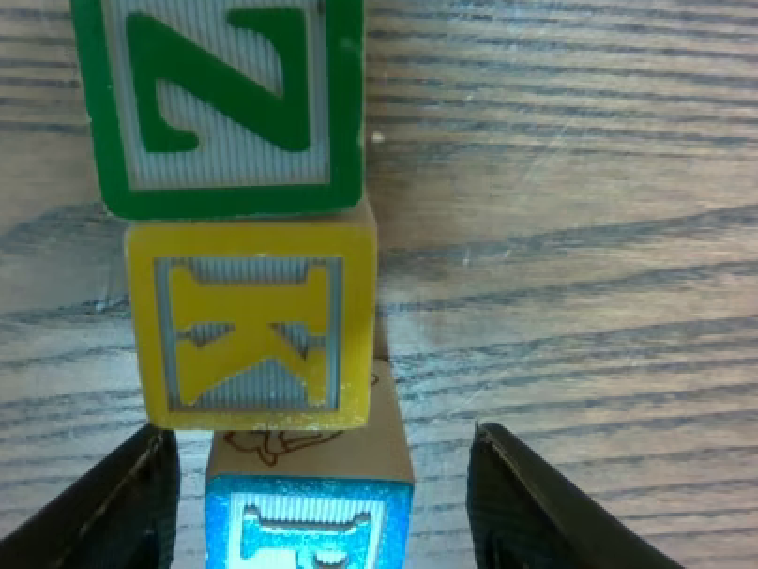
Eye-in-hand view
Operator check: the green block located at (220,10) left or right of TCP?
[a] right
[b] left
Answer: [b] left
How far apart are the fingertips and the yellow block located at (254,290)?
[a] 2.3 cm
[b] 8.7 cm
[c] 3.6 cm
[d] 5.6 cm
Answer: [c] 3.6 cm
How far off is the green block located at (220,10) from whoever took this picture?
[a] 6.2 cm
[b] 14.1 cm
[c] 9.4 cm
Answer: [a] 6.2 cm
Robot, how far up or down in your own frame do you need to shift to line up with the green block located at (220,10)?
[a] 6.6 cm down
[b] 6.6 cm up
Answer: [b] 6.6 cm up
